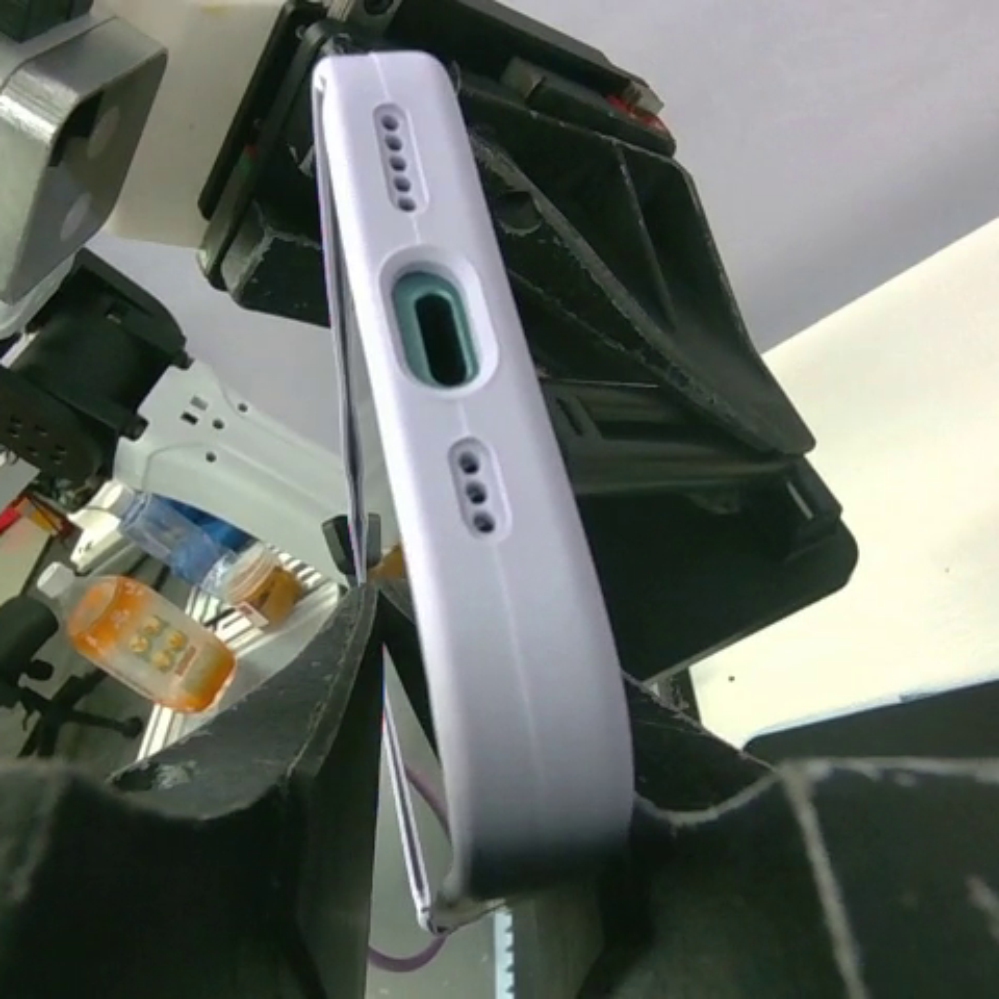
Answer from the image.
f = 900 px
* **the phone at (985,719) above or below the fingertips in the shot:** below
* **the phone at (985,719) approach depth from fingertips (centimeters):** 10
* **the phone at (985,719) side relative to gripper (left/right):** right
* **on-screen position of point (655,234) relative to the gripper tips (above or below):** above
